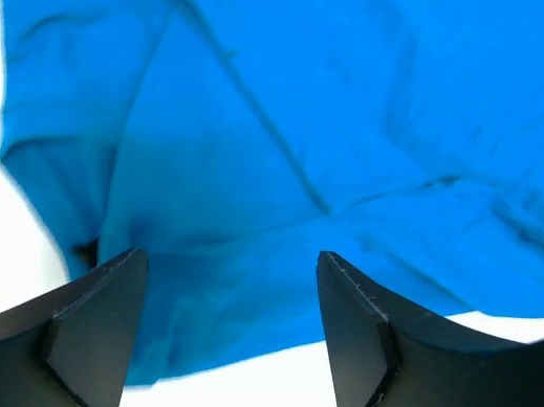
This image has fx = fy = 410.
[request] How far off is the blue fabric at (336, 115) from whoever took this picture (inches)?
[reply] 9.7 inches
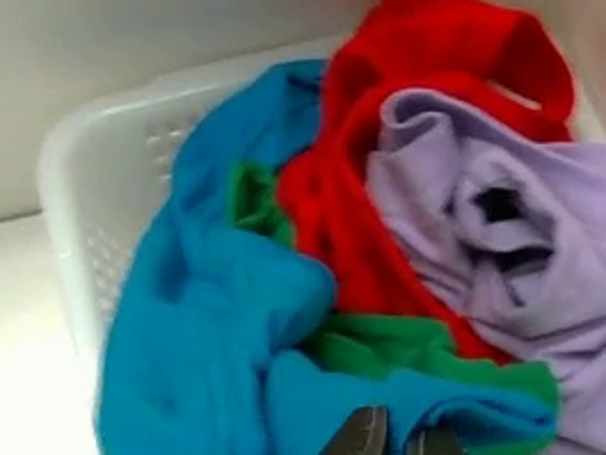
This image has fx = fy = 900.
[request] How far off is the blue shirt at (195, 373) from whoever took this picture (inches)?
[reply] 14.4 inches
